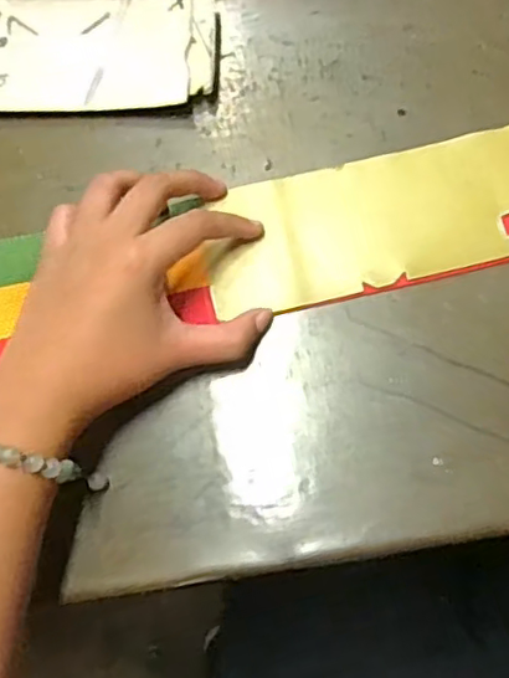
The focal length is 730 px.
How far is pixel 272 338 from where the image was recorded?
15.39 inches

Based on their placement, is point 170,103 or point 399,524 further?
point 170,103

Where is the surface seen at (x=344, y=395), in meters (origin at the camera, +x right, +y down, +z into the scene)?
(0.047, 0.029, 0.380)

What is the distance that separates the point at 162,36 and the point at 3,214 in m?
0.137

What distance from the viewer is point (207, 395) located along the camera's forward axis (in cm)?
39.0

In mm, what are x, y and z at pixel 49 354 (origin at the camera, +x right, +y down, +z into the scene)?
(-89, 6, 335)

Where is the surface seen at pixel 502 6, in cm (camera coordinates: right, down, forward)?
(15.2, -20.4, 42.8)

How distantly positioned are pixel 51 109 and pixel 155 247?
0.139 m

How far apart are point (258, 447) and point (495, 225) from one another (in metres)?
0.176

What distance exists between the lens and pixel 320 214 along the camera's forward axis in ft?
1.311

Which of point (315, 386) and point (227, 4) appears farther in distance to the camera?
point (227, 4)

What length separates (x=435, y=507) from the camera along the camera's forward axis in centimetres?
36.2

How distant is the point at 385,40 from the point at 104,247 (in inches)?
8.48

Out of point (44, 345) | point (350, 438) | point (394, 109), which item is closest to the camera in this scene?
point (44, 345)

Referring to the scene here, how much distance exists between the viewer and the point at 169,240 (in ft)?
1.148

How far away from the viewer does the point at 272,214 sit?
40.3 centimetres

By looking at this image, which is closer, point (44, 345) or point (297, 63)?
point (44, 345)

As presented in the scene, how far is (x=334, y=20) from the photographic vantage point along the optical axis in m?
0.434

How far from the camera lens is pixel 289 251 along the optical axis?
0.399 metres

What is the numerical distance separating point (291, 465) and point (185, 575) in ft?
0.242

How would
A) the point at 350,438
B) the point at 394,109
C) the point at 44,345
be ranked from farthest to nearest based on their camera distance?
the point at 394,109
the point at 350,438
the point at 44,345

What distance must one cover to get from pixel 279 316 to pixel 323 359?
0.109 ft

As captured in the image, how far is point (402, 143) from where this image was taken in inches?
16.22
